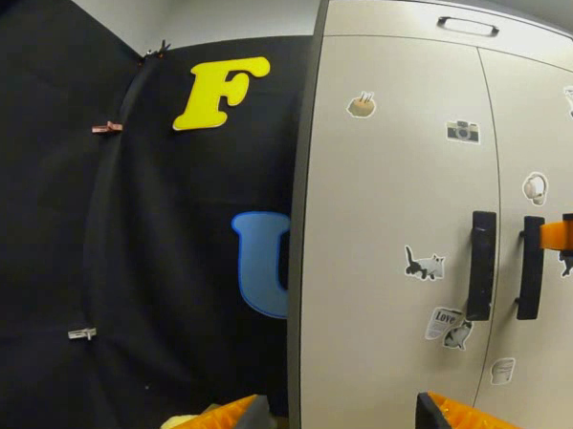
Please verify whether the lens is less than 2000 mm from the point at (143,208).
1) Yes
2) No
1)
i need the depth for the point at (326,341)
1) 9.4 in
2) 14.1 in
2)
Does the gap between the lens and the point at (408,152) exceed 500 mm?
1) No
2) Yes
1)
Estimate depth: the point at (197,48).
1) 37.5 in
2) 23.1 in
1)
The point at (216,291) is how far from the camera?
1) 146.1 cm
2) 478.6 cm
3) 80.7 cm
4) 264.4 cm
3)
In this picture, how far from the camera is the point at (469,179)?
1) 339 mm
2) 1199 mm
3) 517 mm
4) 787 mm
1)
